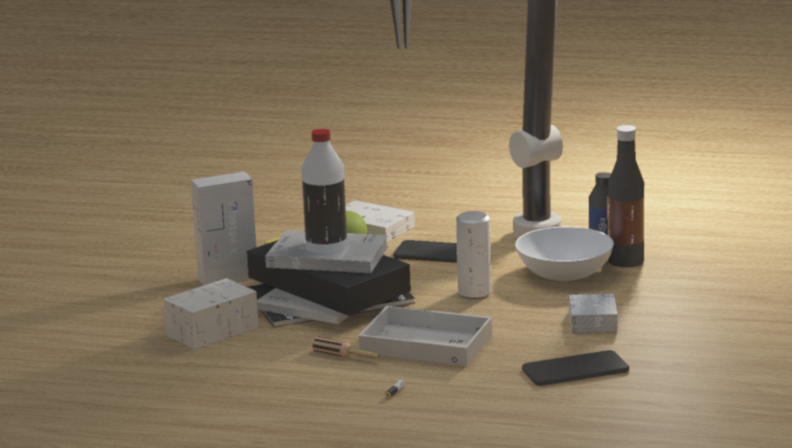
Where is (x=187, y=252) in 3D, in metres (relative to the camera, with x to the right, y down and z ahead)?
(-0.356, 0.049, 3.695)

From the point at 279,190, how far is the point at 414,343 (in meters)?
0.82

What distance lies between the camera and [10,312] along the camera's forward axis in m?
3.47

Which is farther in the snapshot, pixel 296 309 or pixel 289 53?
pixel 289 53

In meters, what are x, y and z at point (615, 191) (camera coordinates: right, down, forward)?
(0.356, -0.052, 3.520)

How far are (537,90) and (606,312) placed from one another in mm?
460

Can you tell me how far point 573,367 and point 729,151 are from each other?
1055 mm

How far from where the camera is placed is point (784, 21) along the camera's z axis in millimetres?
4958

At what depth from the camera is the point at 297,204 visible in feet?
12.80

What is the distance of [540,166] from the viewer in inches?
143.36

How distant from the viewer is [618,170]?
3.52 meters

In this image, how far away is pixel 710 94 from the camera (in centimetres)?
444.3

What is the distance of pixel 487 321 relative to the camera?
10.796 feet

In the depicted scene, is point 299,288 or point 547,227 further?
point 547,227

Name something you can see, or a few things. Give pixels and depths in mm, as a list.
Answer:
- book [343,260]: 3387 mm
- tray [426,335]: 3315 mm

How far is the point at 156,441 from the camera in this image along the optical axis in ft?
9.86

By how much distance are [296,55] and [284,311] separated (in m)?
1.52

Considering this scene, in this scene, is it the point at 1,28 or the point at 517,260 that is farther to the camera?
the point at 1,28
